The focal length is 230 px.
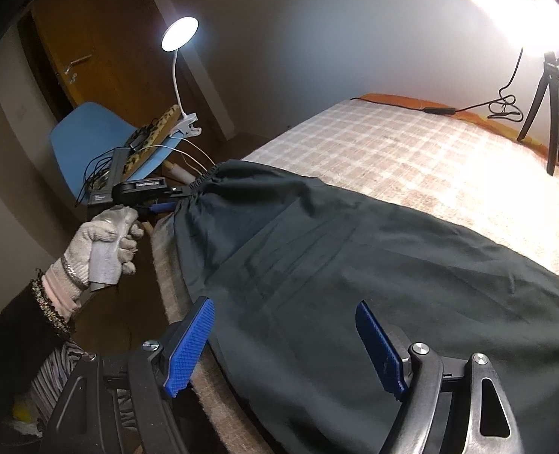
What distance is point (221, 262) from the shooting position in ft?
0.830

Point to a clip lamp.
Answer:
(181, 34)

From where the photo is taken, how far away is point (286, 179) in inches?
11.45

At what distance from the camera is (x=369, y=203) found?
23.2 cm

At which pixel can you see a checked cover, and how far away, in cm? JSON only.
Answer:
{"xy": [412, 147], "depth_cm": 28.6}

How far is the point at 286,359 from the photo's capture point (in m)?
0.158

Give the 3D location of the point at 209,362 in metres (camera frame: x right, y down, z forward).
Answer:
(-0.068, 0.132, 0.191)

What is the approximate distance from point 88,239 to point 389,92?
65.9 centimetres

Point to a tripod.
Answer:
(554, 115)

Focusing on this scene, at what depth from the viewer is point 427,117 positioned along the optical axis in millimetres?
336

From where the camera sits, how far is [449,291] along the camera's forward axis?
143 millimetres

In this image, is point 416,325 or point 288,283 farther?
point 288,283

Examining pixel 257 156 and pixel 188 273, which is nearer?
pixel 188 273

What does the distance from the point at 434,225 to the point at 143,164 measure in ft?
2.115

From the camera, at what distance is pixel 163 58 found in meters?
0.943

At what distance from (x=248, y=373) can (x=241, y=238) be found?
0.151 metres

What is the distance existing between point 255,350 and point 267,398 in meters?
0.044

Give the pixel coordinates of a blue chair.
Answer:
[88,135]

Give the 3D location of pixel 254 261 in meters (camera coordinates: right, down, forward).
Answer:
(-0.026, 0.035, 0.233)

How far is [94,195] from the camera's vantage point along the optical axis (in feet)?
0.644

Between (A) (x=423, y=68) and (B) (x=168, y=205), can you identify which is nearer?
(B) (x=168, y=205)
